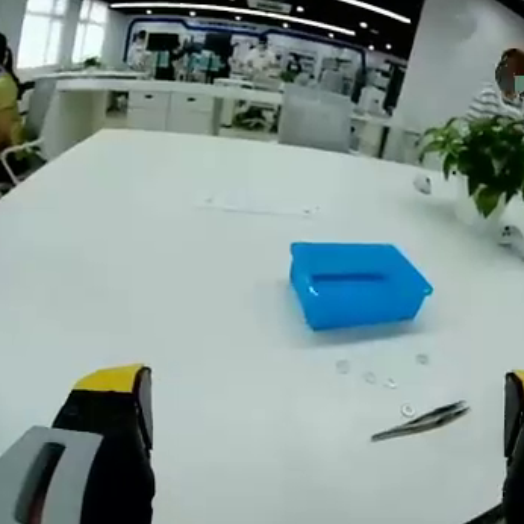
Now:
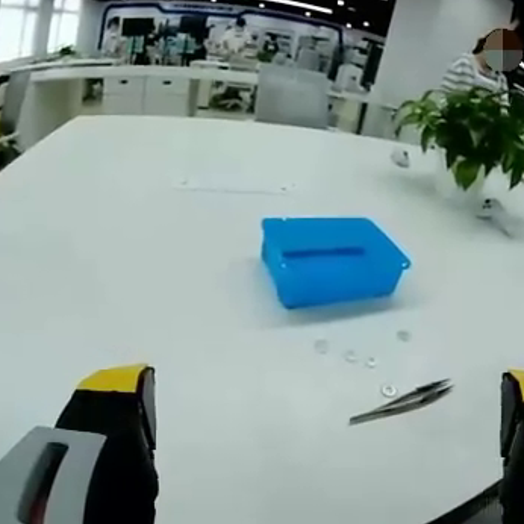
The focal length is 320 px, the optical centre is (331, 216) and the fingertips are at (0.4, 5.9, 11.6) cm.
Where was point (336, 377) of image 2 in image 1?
[358, 397]
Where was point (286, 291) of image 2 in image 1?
[313, 313]
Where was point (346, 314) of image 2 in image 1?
[369, 336]
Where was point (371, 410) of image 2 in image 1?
[392, 428]
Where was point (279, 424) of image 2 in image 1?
[301, 441]
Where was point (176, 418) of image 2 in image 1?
[194, 432]
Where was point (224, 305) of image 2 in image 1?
[251, 324]
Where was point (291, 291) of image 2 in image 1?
[317, 313]
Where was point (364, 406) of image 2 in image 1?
[384, 425]
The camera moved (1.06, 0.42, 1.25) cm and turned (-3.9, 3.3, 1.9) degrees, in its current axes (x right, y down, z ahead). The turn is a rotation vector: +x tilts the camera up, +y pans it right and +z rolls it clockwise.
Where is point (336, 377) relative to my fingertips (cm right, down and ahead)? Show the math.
Match in image 1: (358, 397)
Lens distortion: too large to triangulate
Estimated depth ≈ 28.3 cm
Right of the camera ≈ 0.5 cm
Down from the camera ≈ 15.7 cm
Offset = (right, down, depth) - fingertips = (0.5, 15.7, 28.3) - (0.4, 5.9, 11.6) = (0.1, 9.8, 16.7) cm
Would the fingertips close on that exact spot? no
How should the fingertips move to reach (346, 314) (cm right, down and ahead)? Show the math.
Match in image 1: (369, 336)
Lens distortion: small
Corrected for the turn = (369, 336) rotated by (3.9, -3.3, -1.9) degrees = (353, 310)
Disparity in x = 353 - 346 = 7 px, too small to triangulate
Estimated depth ≈ 36.6 cm
Right of the camera ≈ 1.7 cm
Down from the camera ≈ 11.5 cm
Offset = (right, down, depth) - fingertips = (1.7, 11.5, 36.6) - (0.4, 5.9, 11.6) = (1.3, 5.6, 25.0) cm
Would the fingertips close on that exact spot? no
